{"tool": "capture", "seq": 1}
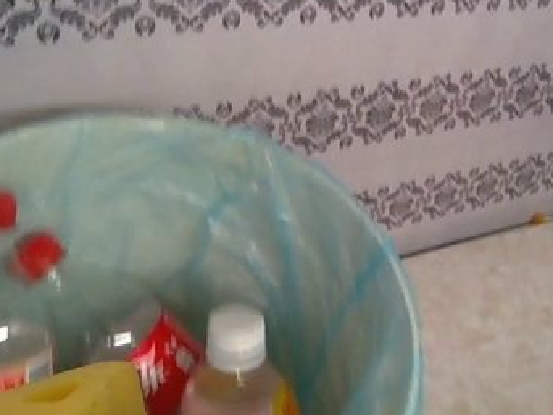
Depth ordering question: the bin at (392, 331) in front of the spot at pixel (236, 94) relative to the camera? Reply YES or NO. YES
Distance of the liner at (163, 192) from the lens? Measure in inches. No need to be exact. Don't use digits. sixteen inches
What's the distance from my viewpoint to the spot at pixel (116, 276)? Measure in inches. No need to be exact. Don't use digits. seventeen inches
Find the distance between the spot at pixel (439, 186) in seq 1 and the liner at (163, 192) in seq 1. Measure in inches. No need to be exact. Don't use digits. fifteen inches
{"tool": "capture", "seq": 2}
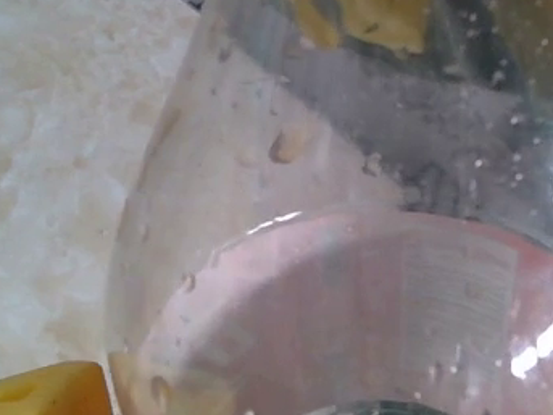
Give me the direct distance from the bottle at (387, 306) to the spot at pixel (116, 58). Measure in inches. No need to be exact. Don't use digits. twenty-one inches
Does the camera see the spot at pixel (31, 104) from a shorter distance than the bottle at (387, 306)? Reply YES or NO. NO
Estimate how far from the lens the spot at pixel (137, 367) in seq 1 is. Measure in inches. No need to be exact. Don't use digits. fifteen inches
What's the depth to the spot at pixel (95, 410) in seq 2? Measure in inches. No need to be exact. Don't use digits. four inches
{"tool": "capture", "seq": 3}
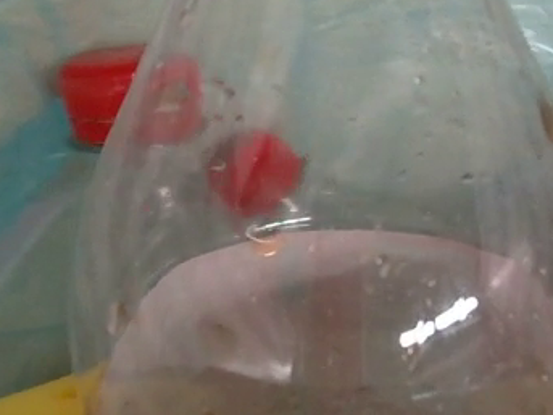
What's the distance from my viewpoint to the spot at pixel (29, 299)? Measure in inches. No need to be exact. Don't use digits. seven inches
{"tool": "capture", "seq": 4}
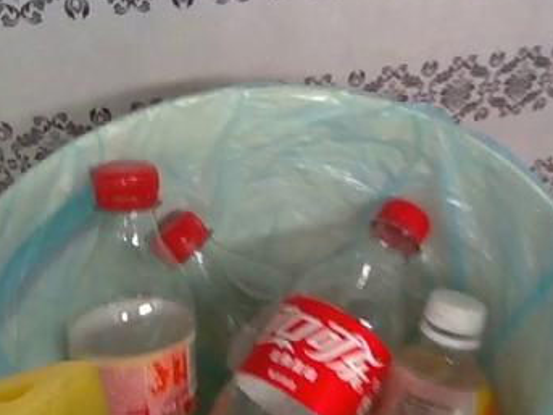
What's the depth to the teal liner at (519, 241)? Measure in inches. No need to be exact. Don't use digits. twelve inches
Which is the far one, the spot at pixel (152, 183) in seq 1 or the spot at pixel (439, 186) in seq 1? the spot at pixel (439, 186) in seq 1
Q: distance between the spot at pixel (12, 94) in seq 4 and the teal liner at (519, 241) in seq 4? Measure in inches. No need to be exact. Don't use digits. twelve inches
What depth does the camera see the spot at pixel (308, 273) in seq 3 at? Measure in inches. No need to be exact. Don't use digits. three inches
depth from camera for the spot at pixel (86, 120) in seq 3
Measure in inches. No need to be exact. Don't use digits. six inches
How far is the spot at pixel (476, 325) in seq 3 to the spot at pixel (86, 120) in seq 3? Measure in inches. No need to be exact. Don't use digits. four inches
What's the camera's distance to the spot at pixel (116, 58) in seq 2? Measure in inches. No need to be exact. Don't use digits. twenty-two inches
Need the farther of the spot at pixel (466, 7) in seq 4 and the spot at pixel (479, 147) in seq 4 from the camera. the spot at pixel (466, 7) in seq 4
